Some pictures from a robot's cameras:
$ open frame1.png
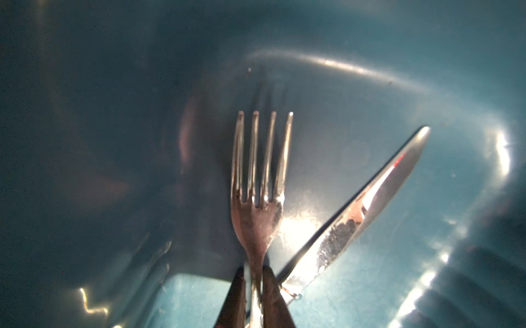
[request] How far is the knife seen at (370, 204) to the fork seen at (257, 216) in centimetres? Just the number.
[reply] 5.0
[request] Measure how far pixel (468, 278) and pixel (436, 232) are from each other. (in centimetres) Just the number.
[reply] 2.4
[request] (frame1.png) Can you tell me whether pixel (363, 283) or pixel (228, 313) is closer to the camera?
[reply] pixel (228, 313)
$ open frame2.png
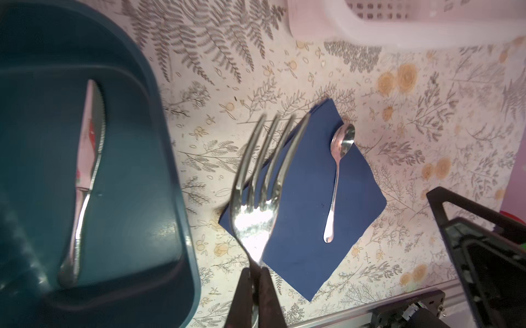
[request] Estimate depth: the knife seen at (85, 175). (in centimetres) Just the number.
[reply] 17.1
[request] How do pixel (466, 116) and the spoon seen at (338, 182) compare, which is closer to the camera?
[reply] spoon seen at (338, 182)
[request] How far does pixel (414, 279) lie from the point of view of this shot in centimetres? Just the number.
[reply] 37.4
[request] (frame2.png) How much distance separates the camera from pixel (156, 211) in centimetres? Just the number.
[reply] 19.8
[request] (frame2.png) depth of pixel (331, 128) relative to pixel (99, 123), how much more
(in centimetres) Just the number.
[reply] 7.6
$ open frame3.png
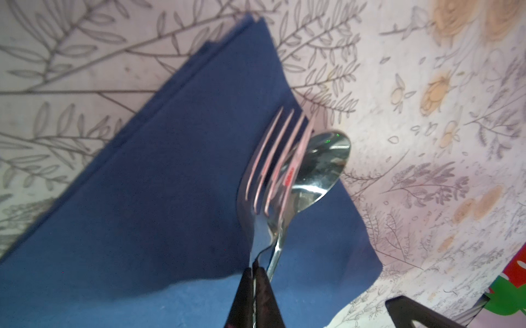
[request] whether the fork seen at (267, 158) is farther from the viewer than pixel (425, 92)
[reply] No.
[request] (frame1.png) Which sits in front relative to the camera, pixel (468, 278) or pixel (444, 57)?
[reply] pixel (444, 57)
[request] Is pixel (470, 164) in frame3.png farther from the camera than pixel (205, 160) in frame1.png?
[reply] Yes.
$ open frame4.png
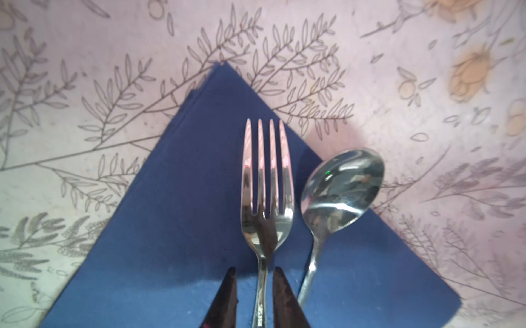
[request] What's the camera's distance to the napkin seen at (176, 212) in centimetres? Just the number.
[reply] 9.0
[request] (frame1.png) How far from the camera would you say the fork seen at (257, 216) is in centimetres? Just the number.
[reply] 7.9
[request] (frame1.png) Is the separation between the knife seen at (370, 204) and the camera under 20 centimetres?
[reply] Yes.
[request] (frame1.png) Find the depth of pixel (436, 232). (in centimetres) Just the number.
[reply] 8.9
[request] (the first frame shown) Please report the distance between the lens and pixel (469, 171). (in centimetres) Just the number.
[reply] 8.0
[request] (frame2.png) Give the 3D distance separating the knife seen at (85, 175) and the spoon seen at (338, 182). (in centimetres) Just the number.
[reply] 29.2
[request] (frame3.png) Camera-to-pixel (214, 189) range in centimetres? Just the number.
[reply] 7.8
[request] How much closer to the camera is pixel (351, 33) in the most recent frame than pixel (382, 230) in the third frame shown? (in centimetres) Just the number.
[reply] 6.4
